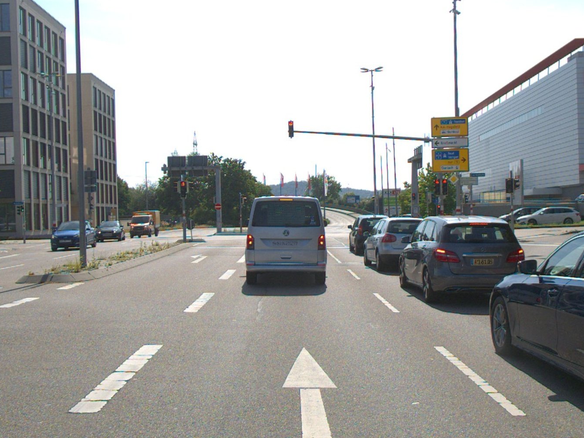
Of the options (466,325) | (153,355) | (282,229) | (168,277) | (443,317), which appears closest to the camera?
(153,355)

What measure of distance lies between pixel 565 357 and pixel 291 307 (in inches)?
240

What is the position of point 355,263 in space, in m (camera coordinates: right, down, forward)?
(2.11, 1.41, 23.40)

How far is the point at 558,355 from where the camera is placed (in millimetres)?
7201

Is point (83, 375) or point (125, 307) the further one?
point (125, 307)

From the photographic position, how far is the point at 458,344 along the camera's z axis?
28.1ft

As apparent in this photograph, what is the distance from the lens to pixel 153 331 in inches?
372

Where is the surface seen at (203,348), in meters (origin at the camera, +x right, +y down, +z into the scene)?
(-1.03, 1.43, 8.23)

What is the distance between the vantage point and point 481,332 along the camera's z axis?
9.43 m

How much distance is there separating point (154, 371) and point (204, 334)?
2148 mm

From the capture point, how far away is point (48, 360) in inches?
292

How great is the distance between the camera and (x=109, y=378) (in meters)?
6.64

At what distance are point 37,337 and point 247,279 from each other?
8.69 metres

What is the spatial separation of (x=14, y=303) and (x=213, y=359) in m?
6.55

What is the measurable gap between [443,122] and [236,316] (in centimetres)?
2904

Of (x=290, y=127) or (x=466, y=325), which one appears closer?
(x=466, y=325)

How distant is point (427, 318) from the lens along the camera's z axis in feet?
36.0

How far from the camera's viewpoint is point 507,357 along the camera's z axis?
307 inches

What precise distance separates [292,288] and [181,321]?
541cm

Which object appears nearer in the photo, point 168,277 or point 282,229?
point 282,229

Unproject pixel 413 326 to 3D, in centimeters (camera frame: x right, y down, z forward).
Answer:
(173, 146, 999)

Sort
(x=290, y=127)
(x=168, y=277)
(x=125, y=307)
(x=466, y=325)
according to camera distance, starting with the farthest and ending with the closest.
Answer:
(x=290, y=127), (x=168, y=277), (x=125, y=307), (x=466, y=325)

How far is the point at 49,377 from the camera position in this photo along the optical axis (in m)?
6.70
